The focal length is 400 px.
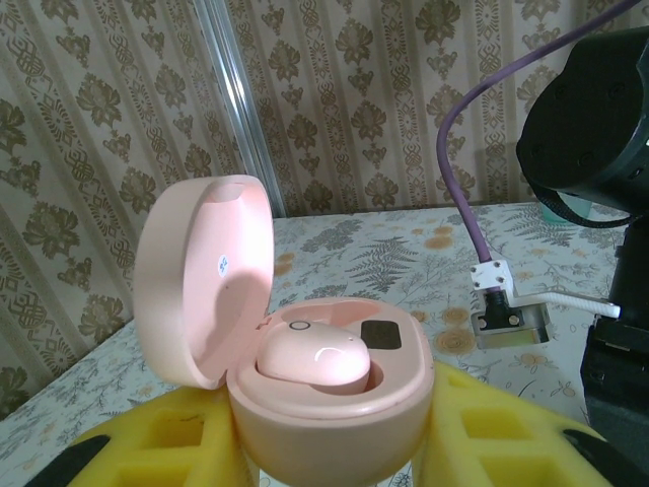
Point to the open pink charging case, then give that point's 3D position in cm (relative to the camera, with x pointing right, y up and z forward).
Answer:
[325, 431], at (0.0, -2.8, 5.8)

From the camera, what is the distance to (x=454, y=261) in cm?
51.1

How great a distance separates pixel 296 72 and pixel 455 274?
487 mm

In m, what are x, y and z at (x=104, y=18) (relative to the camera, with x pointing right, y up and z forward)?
(-0.321, 0.324, 0.563)

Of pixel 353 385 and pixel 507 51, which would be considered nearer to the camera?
pixel 353 385

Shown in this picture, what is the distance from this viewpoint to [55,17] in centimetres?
50.4

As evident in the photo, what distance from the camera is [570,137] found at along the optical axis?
170 mm

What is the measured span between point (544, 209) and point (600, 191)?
0.442 m

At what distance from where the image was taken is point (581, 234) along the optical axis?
0.496 metres

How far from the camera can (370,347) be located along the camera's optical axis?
78 mm

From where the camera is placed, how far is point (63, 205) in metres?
0.507

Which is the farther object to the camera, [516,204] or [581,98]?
[516,204]

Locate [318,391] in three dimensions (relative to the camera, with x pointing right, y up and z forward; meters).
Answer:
(-0.002, -0.025, 0.066)

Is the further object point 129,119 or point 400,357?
point 129,119

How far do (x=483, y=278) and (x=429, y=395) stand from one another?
179 mm

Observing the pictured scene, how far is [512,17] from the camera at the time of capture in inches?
22.35

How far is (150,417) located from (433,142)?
697 millimetres

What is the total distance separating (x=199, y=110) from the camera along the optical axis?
2.371ft
